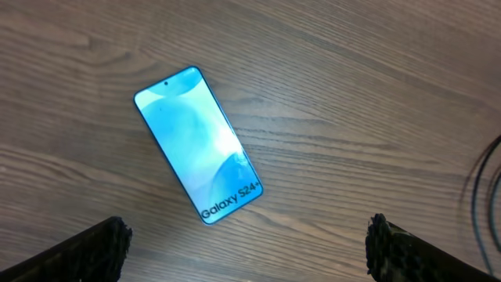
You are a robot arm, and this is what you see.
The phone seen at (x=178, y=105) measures 0.076 m across.
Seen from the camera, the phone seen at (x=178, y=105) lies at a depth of 0.267 m.
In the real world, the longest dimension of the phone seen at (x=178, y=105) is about 0.159 m.
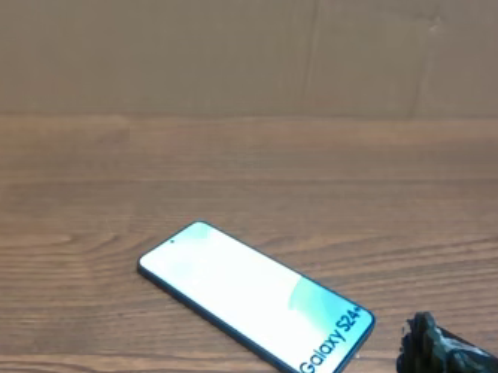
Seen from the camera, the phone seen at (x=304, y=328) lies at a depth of 0.311 m.
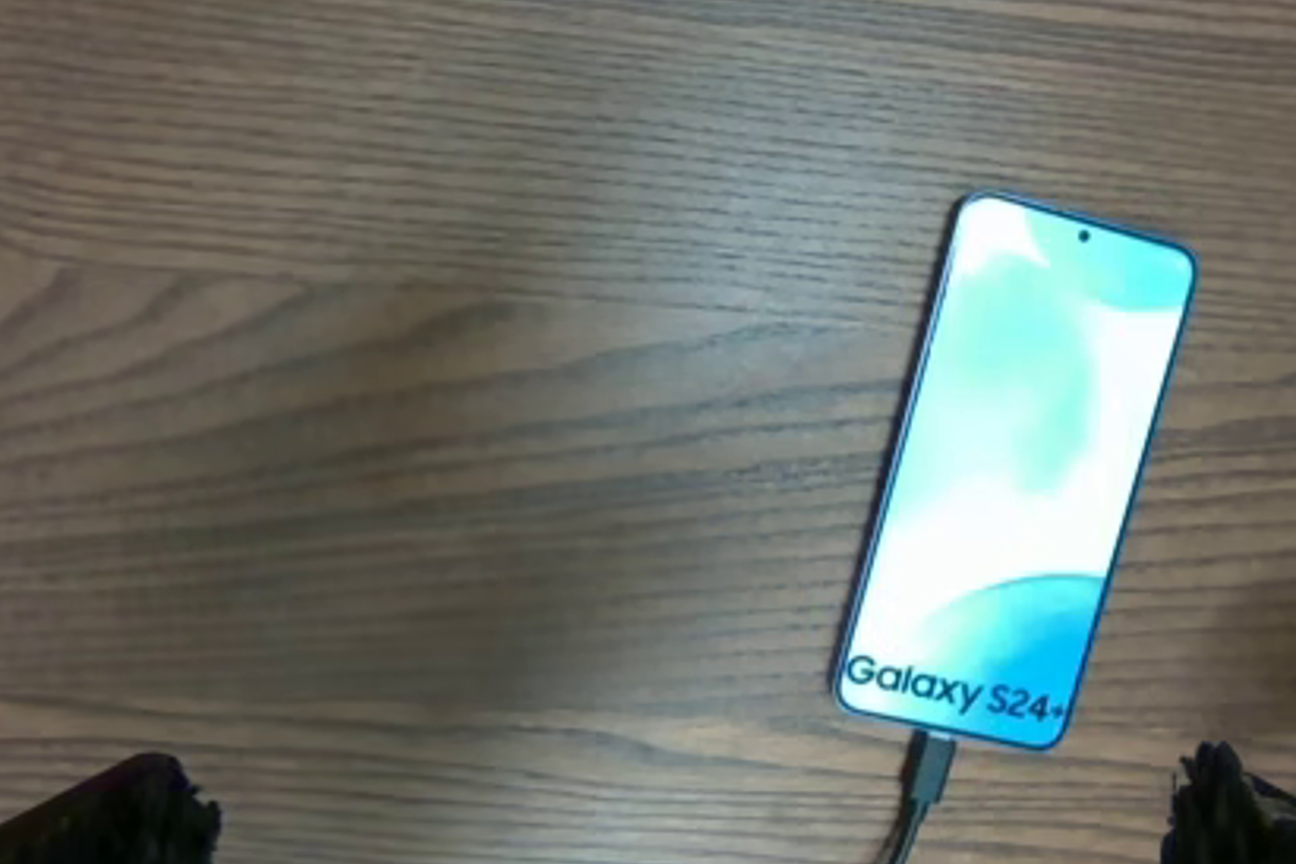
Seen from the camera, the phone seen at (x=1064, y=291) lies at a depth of 0.299 m.
